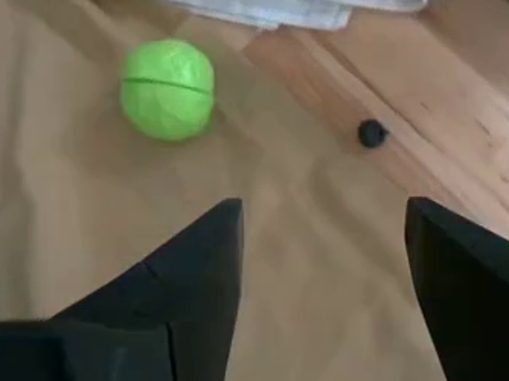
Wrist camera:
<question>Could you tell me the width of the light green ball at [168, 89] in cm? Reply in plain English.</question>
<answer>Just about 4.6cm.</answer>
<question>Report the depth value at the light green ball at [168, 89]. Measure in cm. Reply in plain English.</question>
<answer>24.4cm from the camera.</answer>
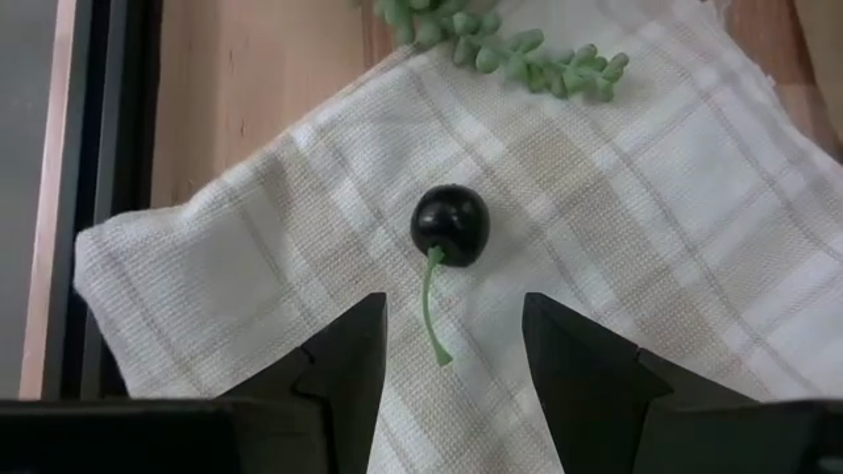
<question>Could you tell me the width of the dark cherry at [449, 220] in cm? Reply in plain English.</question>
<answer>Just about 2.4cm.</answer>
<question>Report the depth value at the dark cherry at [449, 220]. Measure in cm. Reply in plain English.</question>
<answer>12.5cm from the camera.</answer>
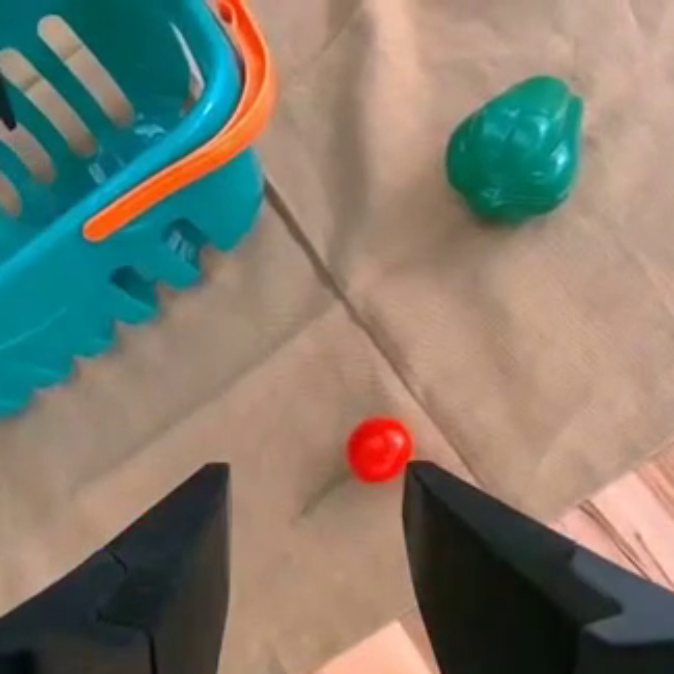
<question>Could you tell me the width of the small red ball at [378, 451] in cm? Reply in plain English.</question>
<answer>Just about 2.5cm.</answer>
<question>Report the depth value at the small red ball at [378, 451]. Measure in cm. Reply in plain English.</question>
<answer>25.3cm from the camera.</answer>
